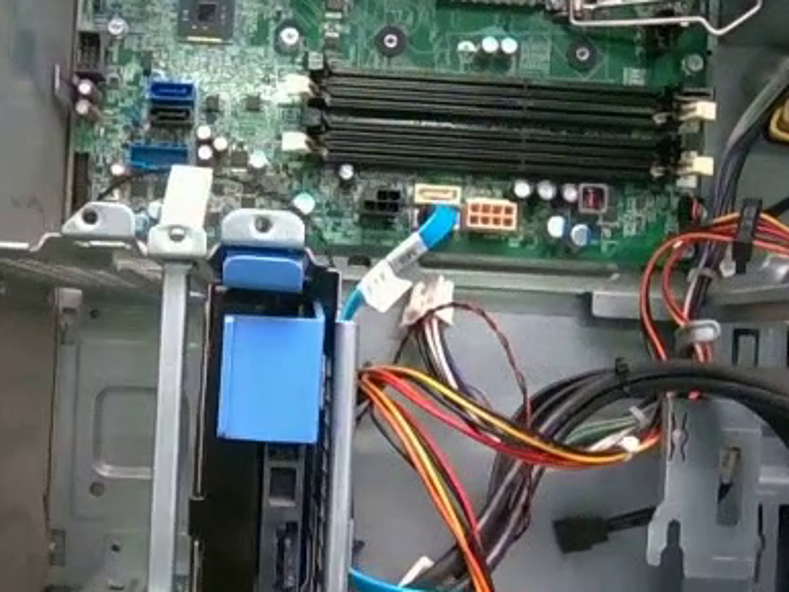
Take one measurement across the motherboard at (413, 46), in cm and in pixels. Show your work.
Real size ≈ 24.3 cm
Opposite edges: (77, 41), (707, 51)
Size in the image = √((707 − 77)² + (51 − 41)²) = 630 px
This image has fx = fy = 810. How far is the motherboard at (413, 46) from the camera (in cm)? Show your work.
Depth = focal length × real size ÷ size in the image = 810 × 24.3 ÷ 630 = 31.2 cm
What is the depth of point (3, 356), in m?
0.252
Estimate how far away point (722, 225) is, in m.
0.285
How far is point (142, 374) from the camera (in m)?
0.323
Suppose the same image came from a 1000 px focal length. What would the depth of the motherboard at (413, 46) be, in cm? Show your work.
Depth = focal length × real size ÷ size in the image = 1000 × 24.3 ÷ 630 = 38.6 cm
